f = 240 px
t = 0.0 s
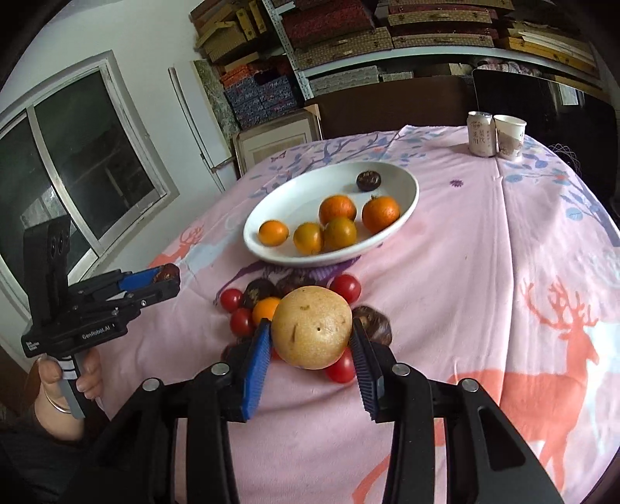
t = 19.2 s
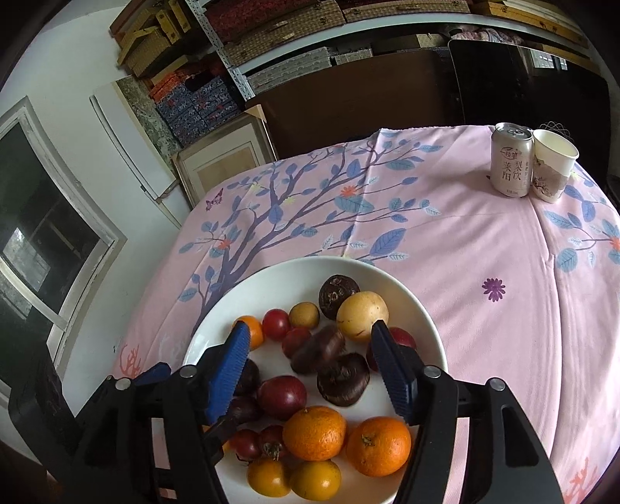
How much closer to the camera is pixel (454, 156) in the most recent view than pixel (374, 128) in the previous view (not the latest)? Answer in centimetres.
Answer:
77.8cm
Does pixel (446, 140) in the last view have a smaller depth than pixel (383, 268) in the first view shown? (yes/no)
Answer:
no
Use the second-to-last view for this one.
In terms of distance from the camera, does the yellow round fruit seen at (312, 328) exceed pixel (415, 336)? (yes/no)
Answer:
no
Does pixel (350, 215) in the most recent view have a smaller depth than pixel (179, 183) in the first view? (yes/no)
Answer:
yes
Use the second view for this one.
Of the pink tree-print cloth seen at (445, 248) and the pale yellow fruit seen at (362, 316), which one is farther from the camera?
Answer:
the pink tree-print cloth
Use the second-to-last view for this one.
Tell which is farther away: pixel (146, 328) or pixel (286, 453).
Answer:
pixel (146, 328)
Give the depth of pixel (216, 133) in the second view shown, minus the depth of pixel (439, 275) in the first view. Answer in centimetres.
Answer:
81.4cm
